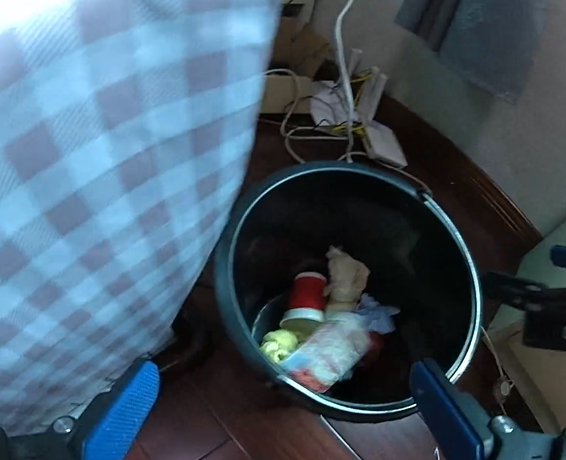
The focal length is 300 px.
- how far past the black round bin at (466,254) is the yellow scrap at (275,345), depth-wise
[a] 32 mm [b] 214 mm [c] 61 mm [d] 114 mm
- [d]
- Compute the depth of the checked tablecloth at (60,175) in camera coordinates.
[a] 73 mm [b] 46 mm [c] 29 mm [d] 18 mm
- [a]
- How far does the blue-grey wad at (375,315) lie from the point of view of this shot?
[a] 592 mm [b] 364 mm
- [b]
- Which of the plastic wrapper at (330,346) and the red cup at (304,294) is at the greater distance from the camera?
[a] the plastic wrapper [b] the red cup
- [b]
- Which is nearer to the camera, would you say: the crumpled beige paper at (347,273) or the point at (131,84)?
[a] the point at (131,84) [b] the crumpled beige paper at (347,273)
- [a]
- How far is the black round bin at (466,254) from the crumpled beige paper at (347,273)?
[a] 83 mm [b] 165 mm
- [b]
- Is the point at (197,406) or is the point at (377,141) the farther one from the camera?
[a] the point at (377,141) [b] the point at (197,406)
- [a]
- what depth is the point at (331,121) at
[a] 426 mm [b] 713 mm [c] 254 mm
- [b]
